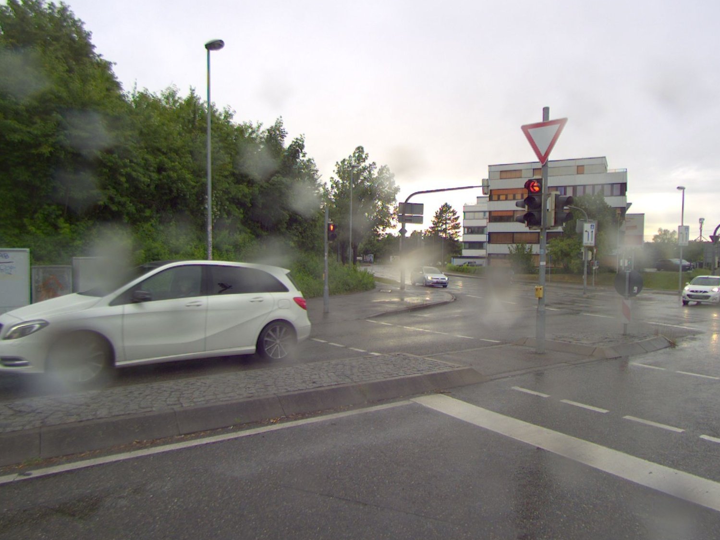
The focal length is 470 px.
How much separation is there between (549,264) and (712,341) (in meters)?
59.1

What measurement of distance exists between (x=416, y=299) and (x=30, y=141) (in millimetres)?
12910

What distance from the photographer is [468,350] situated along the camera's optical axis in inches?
323

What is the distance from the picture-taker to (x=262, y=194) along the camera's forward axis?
73.2 feet

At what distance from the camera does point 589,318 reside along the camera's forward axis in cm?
1049

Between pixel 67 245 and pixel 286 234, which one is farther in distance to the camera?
pixel 286 234

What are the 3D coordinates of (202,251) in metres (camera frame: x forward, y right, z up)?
(17.81, -5.91, 0.69)

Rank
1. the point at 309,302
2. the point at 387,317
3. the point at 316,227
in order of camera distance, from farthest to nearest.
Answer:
the point at 316,227 > the point at 387,317 > the point at 309,302

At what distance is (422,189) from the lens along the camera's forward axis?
29.4m

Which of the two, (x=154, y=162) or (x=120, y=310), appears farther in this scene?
(x=154, y=162)

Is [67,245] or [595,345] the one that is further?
[67,245]

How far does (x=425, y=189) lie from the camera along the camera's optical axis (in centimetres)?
2946

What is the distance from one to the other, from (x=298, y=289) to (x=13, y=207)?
11.0 meters

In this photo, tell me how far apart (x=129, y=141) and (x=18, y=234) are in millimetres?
4329

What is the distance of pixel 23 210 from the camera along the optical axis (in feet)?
44.7

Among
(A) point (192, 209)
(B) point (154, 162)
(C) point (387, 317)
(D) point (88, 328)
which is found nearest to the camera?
(D) point (88, 328)

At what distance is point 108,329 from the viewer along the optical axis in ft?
19.9

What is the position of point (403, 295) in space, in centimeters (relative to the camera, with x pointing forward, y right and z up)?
(1694, 155, -87)

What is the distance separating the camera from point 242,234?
21201 millimetres

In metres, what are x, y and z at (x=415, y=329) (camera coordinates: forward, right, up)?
(11.12, 1.31, -1.34)

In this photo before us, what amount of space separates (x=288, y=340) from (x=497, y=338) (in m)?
4.67

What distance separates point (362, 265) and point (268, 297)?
17828 millimetres

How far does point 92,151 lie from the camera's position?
13.8 metres
